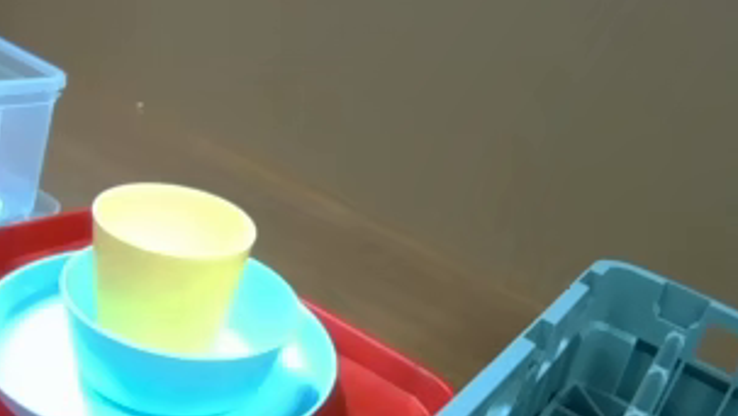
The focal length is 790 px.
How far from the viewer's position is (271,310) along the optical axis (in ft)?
1.418

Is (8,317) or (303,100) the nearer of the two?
(8,317)

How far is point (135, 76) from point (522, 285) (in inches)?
17.49

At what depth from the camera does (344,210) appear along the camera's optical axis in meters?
0.707

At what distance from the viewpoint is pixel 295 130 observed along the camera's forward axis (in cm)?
72.9

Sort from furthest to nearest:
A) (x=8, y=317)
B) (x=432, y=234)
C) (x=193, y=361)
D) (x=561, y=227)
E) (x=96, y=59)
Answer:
(x=96, y=59) → (x=432, y=234) → (x=561, y=227) → (x=8, y=317) → (x=193, y=361)

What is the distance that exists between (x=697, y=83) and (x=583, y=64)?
0.083m

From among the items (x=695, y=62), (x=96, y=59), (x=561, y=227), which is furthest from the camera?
(x=96, y=59)

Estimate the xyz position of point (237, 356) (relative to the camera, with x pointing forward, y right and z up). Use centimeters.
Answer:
(36.9, -6.1, -7.0)

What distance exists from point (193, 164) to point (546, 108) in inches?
12.43

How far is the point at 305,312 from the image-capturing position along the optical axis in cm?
46.2

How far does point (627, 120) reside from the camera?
1.891ft

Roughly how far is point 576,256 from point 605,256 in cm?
2.4

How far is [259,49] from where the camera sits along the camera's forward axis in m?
0.731

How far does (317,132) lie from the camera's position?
71.7cm

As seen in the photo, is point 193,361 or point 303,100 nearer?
point 193,361

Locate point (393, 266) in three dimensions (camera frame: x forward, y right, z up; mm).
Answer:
(625, 20, -47)

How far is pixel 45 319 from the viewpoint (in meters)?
0.422

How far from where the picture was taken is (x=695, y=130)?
552 mm

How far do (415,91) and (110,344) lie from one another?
37.4cm

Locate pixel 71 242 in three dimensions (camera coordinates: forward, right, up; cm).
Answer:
(51.9, -19.1, -2.3)

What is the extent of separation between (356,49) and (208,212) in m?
0.317

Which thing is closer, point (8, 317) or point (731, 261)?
point (8, 317)
